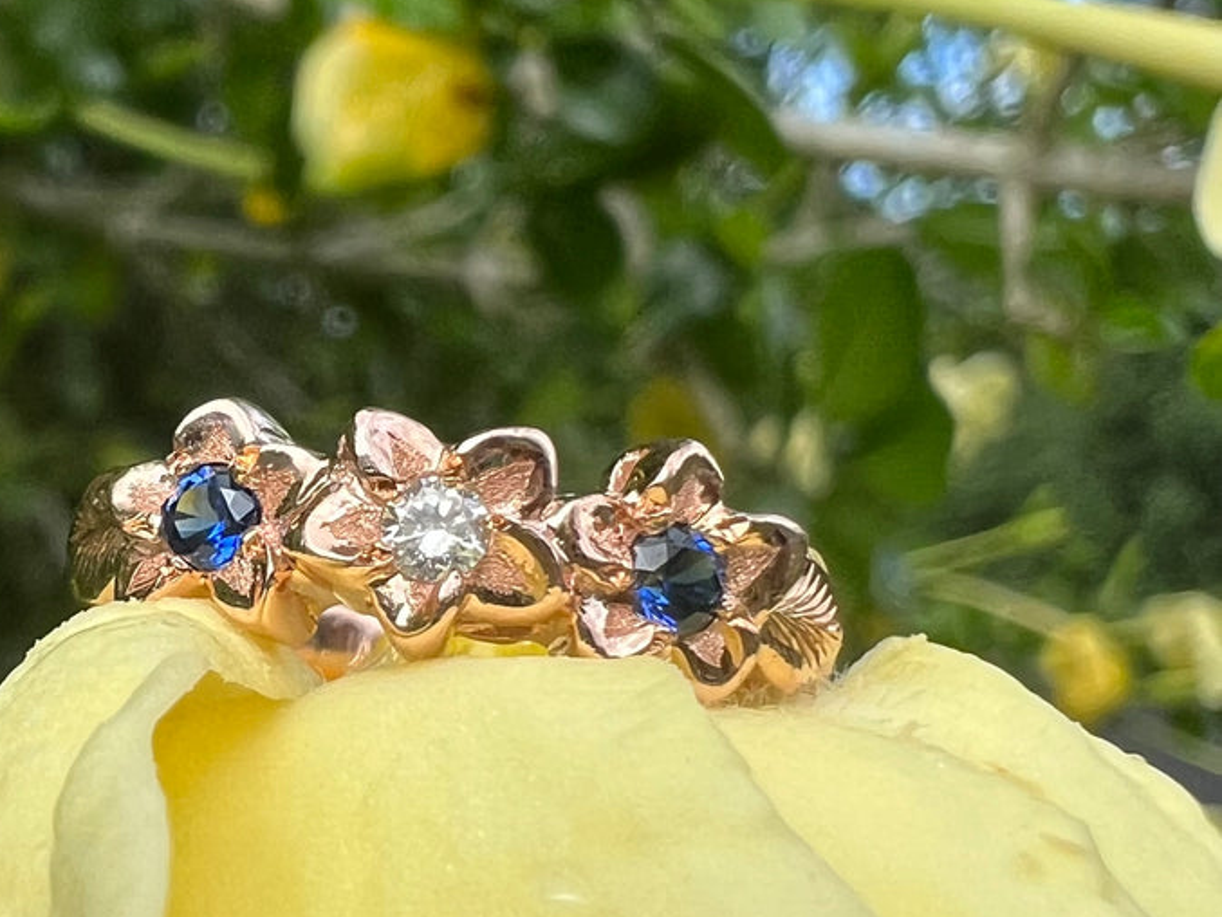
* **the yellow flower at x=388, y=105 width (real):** 3.1 cm
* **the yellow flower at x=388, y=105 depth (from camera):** 38.5 cm
